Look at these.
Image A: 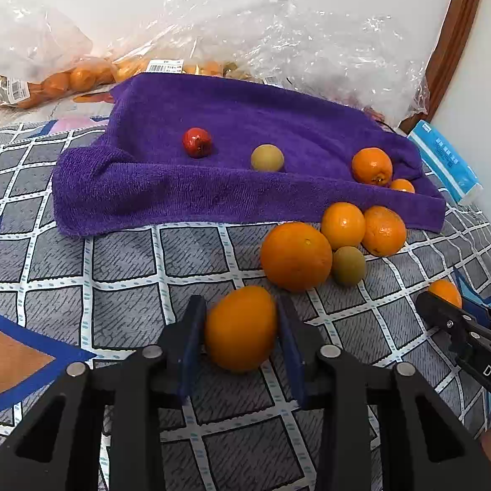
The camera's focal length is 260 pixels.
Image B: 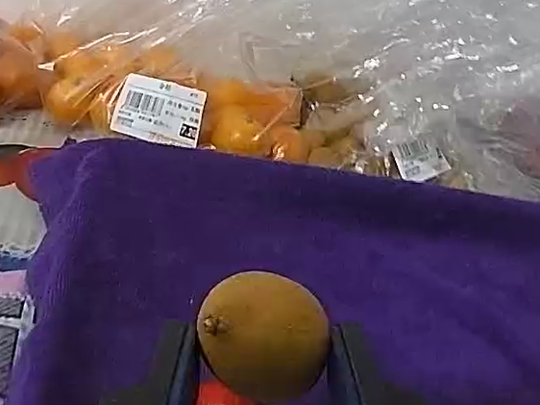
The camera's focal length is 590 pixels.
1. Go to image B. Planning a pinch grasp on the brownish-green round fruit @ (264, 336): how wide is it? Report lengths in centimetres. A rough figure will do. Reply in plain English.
The brownish-green round fruit @ (264, 336): about 3 cm.
